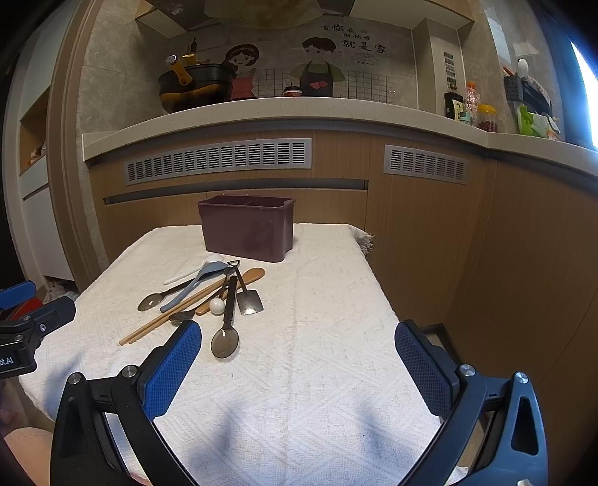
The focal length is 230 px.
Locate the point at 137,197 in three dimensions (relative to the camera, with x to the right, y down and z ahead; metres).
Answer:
(-0.514, -0.181, 0.594)

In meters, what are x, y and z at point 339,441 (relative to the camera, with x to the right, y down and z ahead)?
(0.034, 0.154, 0.140)

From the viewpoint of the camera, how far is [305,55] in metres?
0.82

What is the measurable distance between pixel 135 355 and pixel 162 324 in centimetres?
6.3

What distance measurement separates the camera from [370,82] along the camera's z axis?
0.87 m

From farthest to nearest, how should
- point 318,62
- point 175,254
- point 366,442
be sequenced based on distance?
1. point 318,62
2. point 175,254
3. point 366,442

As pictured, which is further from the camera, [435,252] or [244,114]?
[435,252]

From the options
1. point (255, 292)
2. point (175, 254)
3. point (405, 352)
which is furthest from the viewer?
point (175, 254)

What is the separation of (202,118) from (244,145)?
0.14 metres

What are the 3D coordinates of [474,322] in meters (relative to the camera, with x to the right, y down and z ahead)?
(0.607, 0.236, 0.594)

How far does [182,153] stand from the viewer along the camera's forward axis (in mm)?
536

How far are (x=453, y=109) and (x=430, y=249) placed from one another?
0.64 m

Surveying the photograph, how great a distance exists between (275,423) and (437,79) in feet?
4.13

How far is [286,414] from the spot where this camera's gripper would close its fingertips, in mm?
111

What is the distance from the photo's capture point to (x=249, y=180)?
578mm

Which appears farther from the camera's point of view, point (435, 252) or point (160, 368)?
point (435, 252)

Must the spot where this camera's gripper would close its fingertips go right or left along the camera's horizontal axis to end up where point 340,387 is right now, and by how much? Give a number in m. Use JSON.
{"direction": "right", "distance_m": 0.040}

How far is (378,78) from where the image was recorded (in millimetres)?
854

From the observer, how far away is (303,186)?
1.914 ft

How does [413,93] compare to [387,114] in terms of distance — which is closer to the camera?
[387,114]

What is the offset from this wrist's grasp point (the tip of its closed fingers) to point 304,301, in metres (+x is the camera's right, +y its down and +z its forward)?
(0.009, 0.030, 0.188)

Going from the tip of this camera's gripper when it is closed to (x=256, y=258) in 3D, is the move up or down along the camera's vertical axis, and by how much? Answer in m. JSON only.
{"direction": "up", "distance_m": 0.029}

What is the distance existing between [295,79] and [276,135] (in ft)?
2.15

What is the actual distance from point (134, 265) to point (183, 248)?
0.399 feet

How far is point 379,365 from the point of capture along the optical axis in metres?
0.21

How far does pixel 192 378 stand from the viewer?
0.634ft

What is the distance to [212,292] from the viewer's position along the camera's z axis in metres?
0.34
